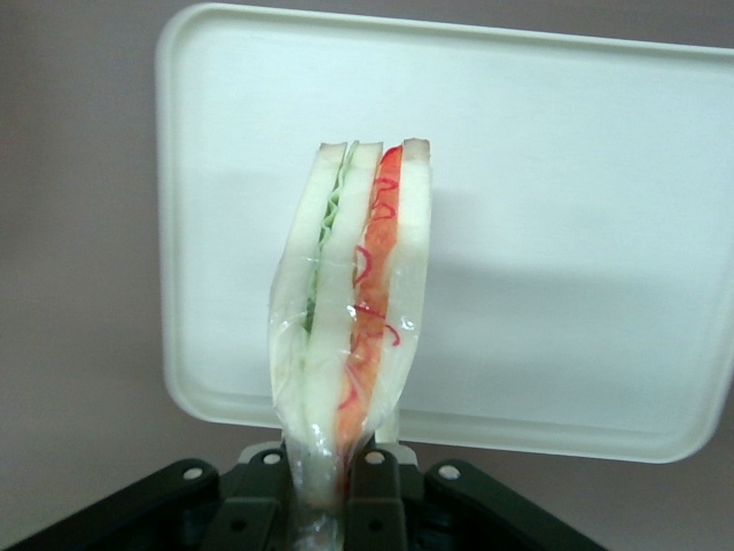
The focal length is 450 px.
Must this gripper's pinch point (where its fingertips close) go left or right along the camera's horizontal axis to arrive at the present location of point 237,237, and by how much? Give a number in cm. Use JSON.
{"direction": "left", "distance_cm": 7.4}

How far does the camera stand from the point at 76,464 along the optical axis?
0.339 meters

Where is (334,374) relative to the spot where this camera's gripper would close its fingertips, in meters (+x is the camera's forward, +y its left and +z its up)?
(-0.042, -0.002, 0.027)

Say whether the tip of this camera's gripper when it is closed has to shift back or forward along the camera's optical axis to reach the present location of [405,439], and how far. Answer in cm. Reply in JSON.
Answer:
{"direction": "forward", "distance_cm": 15.8}

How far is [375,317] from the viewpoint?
0.424ft

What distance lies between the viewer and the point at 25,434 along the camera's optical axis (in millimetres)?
334

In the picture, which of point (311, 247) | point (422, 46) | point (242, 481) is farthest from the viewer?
point (422, 46)

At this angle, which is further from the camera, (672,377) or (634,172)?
(672,377)

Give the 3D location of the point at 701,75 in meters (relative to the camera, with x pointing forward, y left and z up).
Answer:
(0.256, -0.191, 0.119)

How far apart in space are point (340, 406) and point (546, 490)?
0.281 meters

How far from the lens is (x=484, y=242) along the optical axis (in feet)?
0.933

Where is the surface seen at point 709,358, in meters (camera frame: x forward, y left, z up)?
(0.298, -0.229, -0.052)

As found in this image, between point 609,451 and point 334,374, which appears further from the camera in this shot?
point 609,451

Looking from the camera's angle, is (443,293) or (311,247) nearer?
(311,247)

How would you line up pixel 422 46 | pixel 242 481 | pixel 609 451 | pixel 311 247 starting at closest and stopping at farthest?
pixel 242 481, pixel 311 247, pixel 422 46, pixel 609 451

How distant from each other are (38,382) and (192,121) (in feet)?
0.733

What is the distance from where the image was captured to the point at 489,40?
255 millimetres

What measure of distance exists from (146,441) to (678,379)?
0.385 m

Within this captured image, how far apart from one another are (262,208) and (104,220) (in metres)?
0.106

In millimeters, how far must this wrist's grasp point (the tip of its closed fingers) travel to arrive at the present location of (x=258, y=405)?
173

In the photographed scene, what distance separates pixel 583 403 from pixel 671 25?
0.239 meters

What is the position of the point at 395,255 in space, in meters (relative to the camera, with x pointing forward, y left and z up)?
(0.138, -0.008, 0.008)

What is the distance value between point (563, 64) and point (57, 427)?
1.397 ft

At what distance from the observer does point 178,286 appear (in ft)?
0.975

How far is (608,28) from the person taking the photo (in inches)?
9.96

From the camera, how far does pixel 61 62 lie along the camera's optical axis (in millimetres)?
269

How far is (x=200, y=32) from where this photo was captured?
259mm
